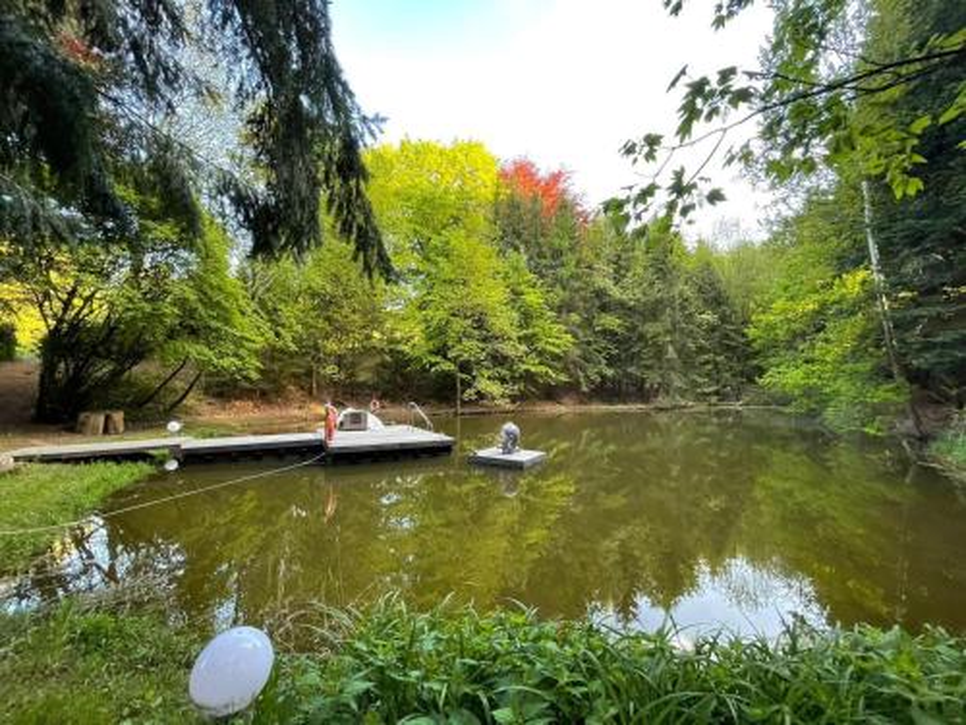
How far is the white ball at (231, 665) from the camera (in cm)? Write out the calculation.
Endpoints: (232, 627), (232, 714)
Actual size ≈ 27.2 cm
Size in pixels = 714 - 627 = 87 px
Focal length ≈ 530 px
Depth = focal length × actual size / size in pixels = 530 × 27.2 / 87 = 165.7 cm
